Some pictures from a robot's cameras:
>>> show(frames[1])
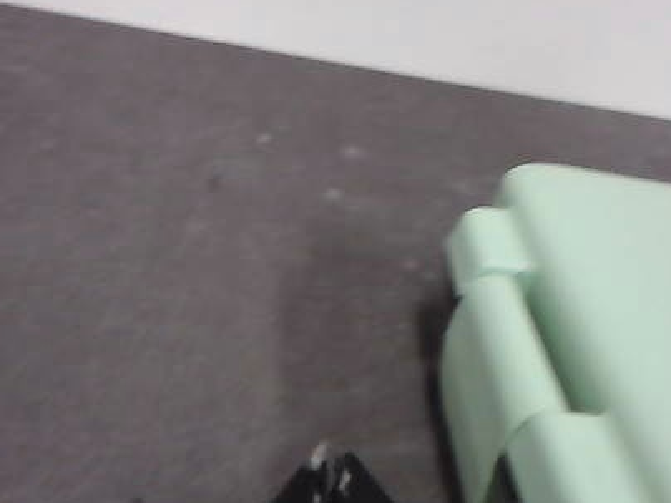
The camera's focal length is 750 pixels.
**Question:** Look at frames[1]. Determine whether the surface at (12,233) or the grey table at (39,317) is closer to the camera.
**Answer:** Going with the grey table at (39,317).

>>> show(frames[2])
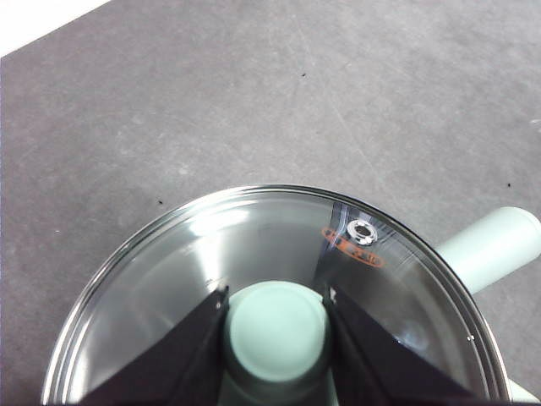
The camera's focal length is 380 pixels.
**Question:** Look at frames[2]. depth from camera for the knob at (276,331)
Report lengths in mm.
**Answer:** Maybe 100 millimetres.

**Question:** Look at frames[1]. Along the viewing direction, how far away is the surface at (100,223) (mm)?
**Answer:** Depth: 399 millimetres.

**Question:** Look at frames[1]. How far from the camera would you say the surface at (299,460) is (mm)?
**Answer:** The surface at (299,460) sits about 285 millimetres away.

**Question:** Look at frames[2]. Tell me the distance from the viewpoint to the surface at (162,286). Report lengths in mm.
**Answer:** 154 millimetres.

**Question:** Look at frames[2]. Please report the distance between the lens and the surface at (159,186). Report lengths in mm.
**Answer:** It's 353 millimetres away.

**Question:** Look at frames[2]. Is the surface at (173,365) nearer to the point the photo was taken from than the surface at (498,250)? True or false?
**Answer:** true

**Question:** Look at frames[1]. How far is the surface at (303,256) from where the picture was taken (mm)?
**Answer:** The depth is 410 millimetres.

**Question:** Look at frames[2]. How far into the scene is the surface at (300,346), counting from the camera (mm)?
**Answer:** About 98 millimetres.

